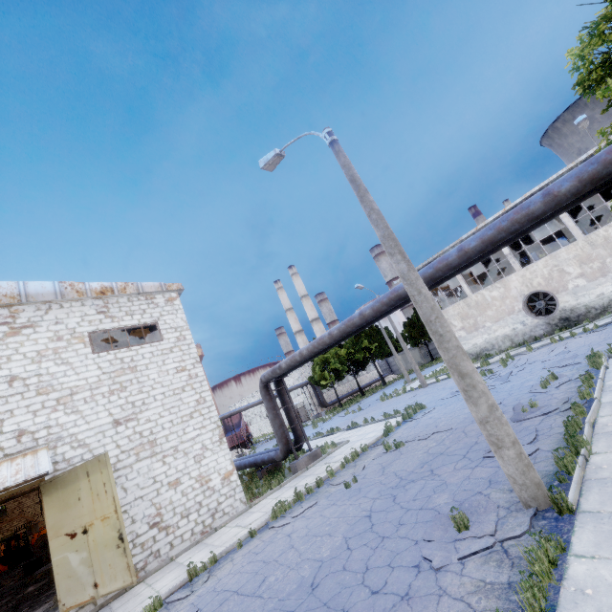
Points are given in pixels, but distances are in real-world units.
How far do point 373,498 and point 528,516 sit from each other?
4.42 metres

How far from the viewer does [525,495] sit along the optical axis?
5309 mm

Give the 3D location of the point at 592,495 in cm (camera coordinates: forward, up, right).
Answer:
(498, -309, 467)

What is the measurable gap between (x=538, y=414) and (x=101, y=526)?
45.7ft

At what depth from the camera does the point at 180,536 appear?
38.6ft

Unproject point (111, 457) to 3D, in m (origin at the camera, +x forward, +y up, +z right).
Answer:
(11.69, -5.79, -7.43)

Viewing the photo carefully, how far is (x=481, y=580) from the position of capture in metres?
4.31

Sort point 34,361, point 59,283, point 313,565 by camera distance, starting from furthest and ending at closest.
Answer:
point 59,283
point 34,361
point 313,565

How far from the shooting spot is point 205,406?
47.7ft

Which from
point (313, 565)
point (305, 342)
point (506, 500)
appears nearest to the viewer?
point (506, 500)

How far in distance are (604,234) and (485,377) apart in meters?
12.9

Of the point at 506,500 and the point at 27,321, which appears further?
the point at 27,321

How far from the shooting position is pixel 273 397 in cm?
1662

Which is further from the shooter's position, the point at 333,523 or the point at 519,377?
the point at 519,377

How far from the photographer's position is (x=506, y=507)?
566cm

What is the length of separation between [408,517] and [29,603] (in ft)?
52.4

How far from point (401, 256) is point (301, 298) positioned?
66.1 meters

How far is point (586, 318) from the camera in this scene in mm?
21297

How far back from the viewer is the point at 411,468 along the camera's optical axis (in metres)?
9.59

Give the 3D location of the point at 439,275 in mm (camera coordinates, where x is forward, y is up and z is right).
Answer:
(9203, 906, 4012)

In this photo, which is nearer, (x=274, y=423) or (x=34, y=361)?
(x=34, y=361)

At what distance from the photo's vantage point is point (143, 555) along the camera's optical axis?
10.9 metres

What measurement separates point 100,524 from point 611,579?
1220 centimetres
